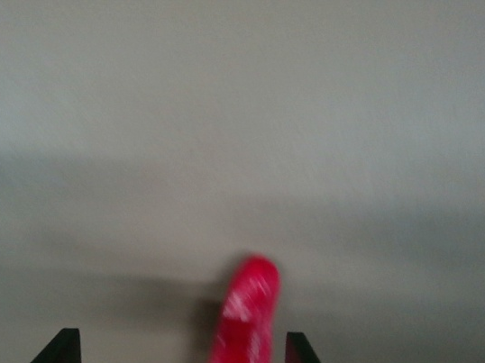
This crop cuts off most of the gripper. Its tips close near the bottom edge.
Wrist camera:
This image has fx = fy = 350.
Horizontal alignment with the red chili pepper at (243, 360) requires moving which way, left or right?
Right.
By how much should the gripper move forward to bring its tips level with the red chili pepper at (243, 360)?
2.4 centimetres.
